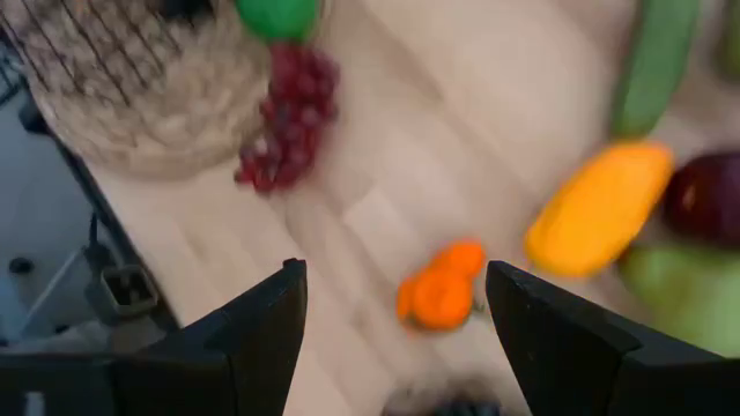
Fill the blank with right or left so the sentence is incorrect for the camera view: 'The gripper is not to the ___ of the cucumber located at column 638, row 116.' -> Left
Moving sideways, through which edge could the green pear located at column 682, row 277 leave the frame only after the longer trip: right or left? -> Left
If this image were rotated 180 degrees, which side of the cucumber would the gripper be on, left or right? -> Right
